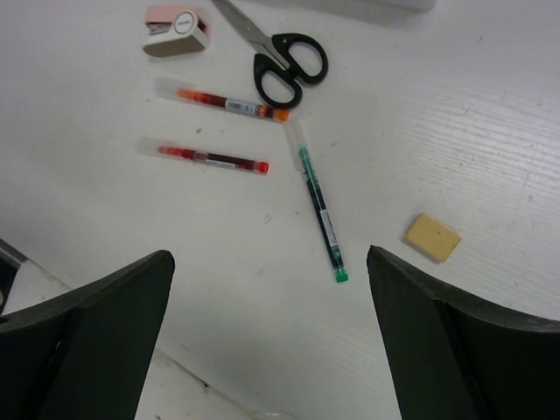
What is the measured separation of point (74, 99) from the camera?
0.378 m

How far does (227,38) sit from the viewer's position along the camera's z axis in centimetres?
32.0

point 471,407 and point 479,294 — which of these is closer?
point 471,407

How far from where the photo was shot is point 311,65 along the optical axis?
0.959 feet

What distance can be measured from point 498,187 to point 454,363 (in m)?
0.212

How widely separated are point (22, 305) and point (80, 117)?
0.729ft

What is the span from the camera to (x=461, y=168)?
0.252 m

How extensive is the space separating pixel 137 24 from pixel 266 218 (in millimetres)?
248

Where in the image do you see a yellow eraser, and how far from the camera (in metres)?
(432, 236), 0.246 metres

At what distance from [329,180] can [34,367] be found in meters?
0.240

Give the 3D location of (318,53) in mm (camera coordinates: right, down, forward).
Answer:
(31, -134, 291)

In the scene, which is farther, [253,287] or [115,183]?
[115,183]

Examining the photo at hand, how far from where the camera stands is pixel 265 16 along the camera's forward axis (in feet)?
1.012

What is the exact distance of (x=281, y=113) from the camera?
0.963ft

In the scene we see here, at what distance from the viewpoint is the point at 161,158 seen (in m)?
0.337

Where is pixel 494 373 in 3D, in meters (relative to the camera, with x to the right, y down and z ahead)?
(0.037, 0.028, 0.060)

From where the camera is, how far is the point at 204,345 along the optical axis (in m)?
0.313

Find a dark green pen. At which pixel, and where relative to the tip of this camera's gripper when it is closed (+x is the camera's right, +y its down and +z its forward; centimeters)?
(321,213), offset (3.7, -1.9, 12.8)

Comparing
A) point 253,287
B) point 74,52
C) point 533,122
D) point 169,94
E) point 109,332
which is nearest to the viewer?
point 109,332
